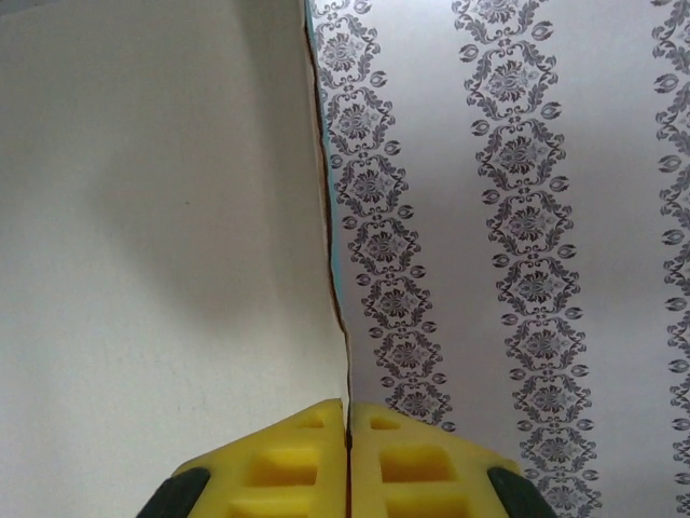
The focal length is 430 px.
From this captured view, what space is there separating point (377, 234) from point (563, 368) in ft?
0.71

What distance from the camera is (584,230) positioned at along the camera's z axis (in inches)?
14.20

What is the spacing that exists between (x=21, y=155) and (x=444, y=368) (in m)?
0.40

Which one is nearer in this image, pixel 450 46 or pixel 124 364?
pixel 124 364

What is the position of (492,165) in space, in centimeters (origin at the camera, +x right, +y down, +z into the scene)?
(12.7, -8.5, 36.5)

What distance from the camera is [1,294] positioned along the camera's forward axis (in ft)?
0.41

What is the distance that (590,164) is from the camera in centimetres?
34.4

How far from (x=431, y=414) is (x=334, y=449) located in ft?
1.38

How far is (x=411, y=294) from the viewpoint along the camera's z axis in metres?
0.42

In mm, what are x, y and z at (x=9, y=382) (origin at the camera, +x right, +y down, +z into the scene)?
(-100, 35, 125)

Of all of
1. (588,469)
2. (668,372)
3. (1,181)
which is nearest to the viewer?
(1,181)

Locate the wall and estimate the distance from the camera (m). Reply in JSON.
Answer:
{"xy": [518, 216], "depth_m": 0.372}

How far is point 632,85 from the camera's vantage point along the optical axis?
1.052 feet

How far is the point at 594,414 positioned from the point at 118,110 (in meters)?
0.46

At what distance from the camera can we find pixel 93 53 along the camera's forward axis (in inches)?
5.05

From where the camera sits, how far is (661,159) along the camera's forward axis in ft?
1.08

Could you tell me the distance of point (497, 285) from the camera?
39.5 cm
